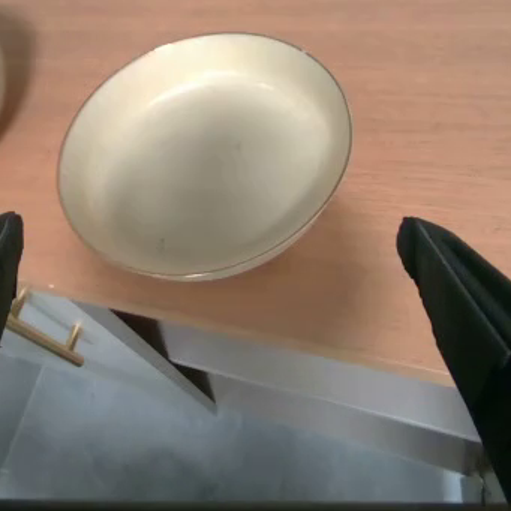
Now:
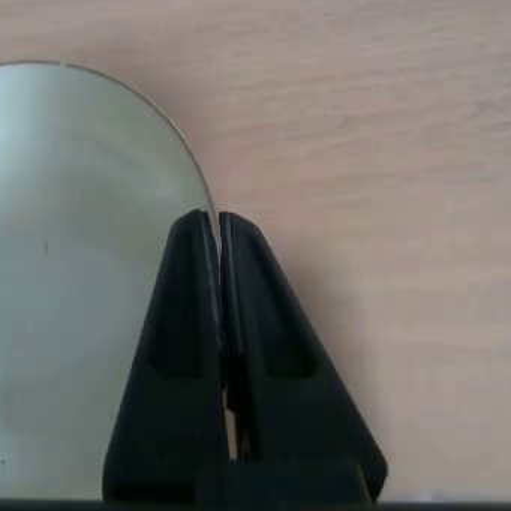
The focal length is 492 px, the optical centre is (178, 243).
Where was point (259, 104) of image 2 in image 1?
[376, 104]
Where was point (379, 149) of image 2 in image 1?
[458, 148]
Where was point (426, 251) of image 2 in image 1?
[474, 218]
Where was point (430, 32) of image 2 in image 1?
out of view
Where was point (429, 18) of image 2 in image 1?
out of view
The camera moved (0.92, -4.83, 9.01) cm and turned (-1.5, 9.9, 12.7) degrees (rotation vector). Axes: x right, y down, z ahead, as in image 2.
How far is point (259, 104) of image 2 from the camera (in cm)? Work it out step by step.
In image 1: (376, 104)
Lens distortion: small
With the camera's turn undone = (376, 104) rotated by (1.5, -9.9, -12.7) degrees = (250, 67)
Parallax in y = 67 − 104 = -37 px
Pixels from centre = 67 − 243 = -176 px
Depth = (focal length × move down − pixels from centre × move ahead) ÷ parallax = (492 × (-4.83) − (-176) × 9.01) ÷ (-37) = (-2376.36 − (-1585.76)) ÷ (-37) = -790.6 ÷ (-37) = 21.4 cm
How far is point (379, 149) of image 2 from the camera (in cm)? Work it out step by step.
In image 1: (458, 148)
Lens distortion: small
With the camera's turn undone = (458, 148) rotated by (1.5, -9.9, -12.7) degrees = (330, 96)
Parallax in y = 96 − 149 = -53 px
Pixels from centre = 96 − 243 = -147 px
Depth = (focal length × move down − pixels from centre × move ahead) ÷ parallax = (492 × (-4.83) − (-147) × 9.01) ÷ (-53) = (-2376.36 − (-1324.47)) ÷ (-53) = -1051.89 ÷ (-53) = 19.8 cm
